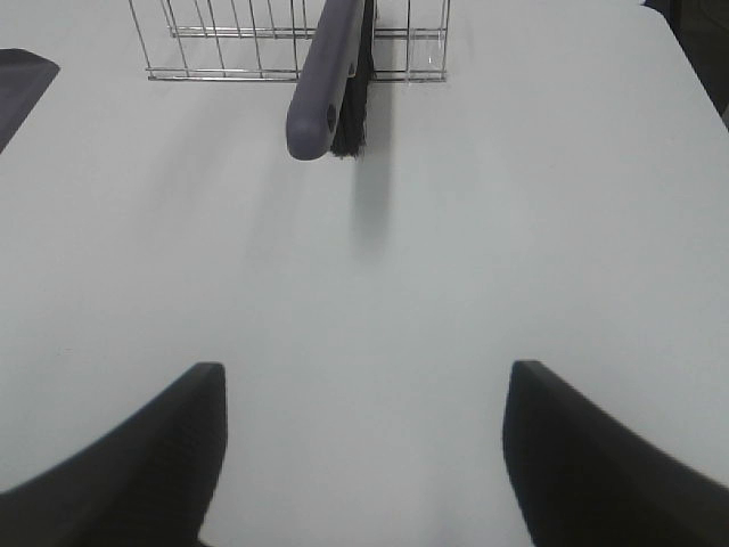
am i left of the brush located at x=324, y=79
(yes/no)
no
